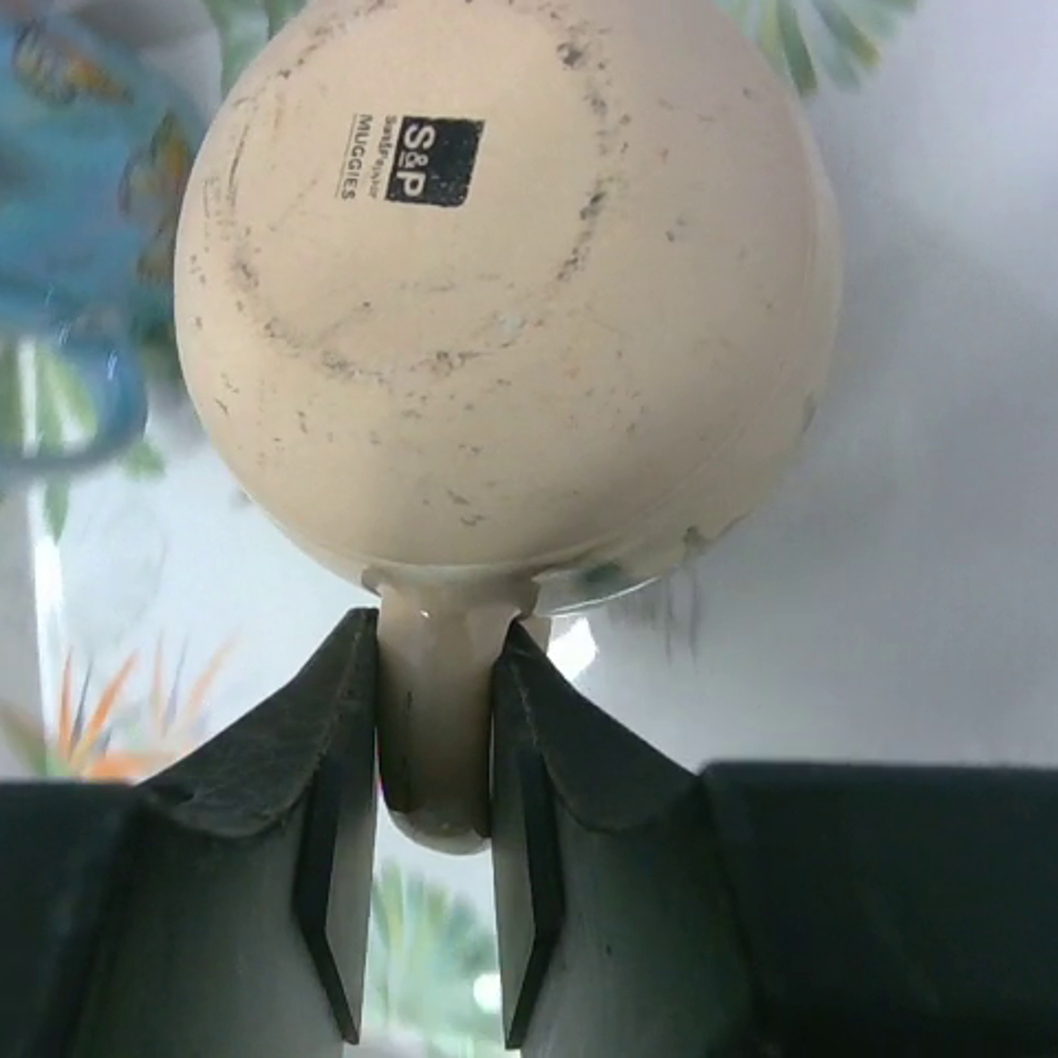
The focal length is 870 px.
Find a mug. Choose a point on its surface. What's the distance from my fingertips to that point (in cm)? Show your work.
Where the fingertips would meet: at (437, 635), depth ≈ 14.9 cm
Mug: at (505, 314), depth ≈ 11.0 cm
Ahead = object depth − fingertip depth = 11.0 − 14.9 = -3.9 cm
Right of the fingertips ≈ 0.9 cm
Down from the fingertips ≈ -4.6 cm
Distance = √(ahead² + right² + down²) = √((-3.9)² + 0.9² + (-4.6)²) = 6.1 cm
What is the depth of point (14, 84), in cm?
18.2
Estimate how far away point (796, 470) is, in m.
0.183
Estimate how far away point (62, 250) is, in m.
0.198
